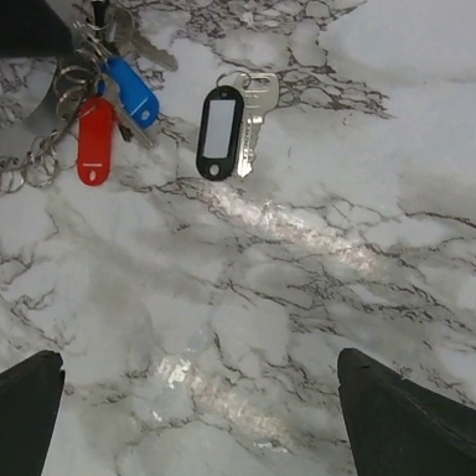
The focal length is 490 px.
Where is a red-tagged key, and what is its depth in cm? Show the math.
Location: (98, 119)
Opposite edges: (93, 185), (99, 97)
Apparent size = sqrt((99 - 93)^2 + (185 - 97)^2) = 88 px
True size: about 4.9 cm
Depth = focal length * true size / apparent size = 490 * 4.9 / 88 = 27.3 cm
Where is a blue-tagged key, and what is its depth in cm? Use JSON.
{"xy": [140, 102], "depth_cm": 26.6}
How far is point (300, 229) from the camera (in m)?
0.237
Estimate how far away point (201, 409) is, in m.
0.254
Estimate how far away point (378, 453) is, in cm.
11.3
